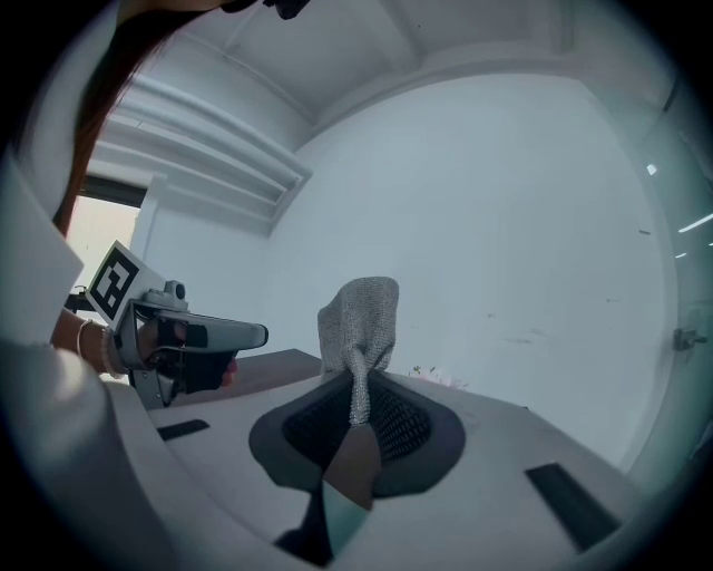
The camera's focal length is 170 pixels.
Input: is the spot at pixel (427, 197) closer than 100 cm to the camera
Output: yep
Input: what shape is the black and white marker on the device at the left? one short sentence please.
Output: it's square.
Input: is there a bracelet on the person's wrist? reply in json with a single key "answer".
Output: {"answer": "yes"}
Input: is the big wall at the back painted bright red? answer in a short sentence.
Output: no, it's a pale whitish colour.
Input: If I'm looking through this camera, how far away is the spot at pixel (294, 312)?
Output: about 108.8 cm
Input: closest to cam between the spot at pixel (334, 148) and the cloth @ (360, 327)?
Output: the cloth @ (360, 327)
